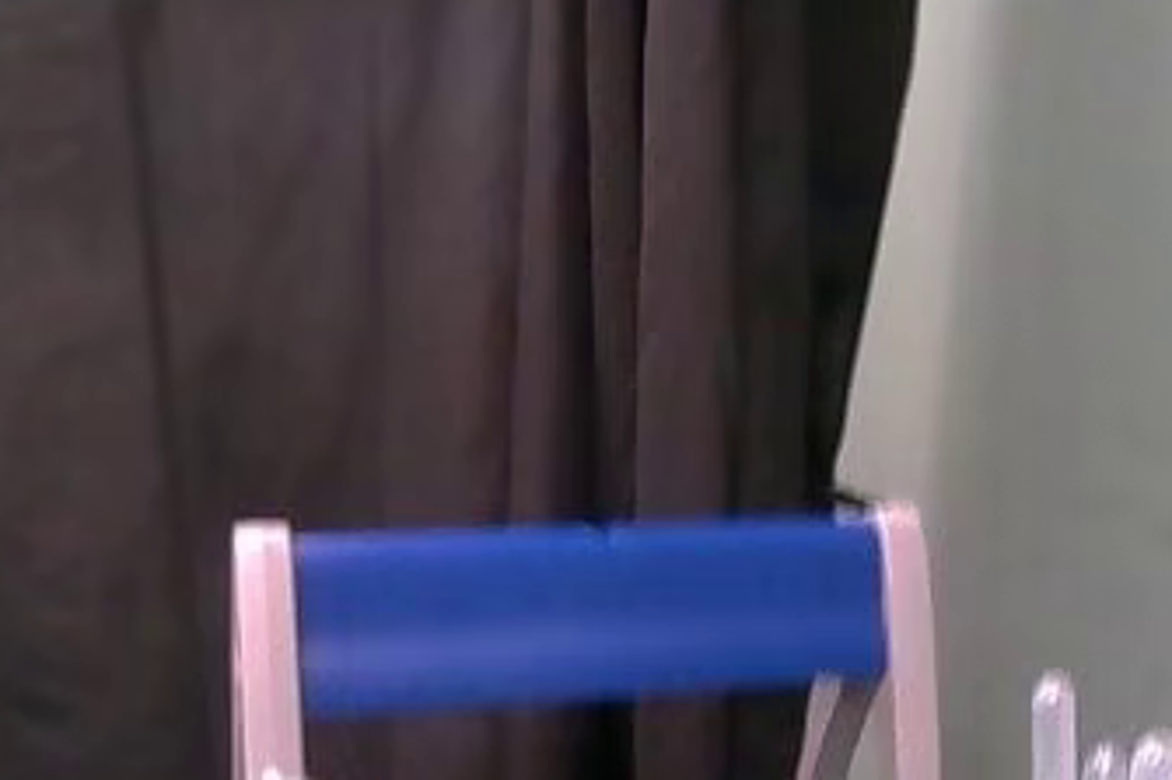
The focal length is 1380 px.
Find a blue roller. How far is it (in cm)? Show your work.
Position in the image: (495, 617)
Edge pixels: (300, 625), (880, 607)
Size in pixels = √((880 − 300)² + (625 − 607)²) = 580 px
Physical size ≈ 25.6 cm
Depth = focal length × physical size / size in pixels = 1380 × 25.6 / 580 = 60.9 cm
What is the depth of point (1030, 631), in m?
1.146
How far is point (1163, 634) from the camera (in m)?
0.986
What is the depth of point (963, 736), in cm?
124.9
